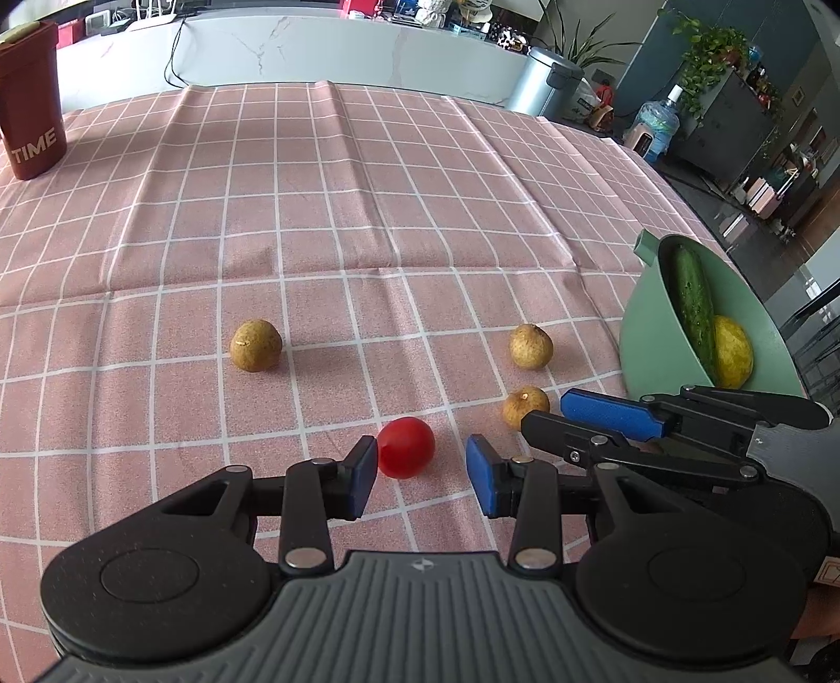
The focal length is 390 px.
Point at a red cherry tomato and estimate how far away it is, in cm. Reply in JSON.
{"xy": [406, 447], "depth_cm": 16.7}
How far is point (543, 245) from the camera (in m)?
0.315
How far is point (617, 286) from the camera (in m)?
0.320
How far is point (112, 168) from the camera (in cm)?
23.5
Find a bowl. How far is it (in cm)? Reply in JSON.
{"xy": [638, 337], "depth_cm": 22.3}
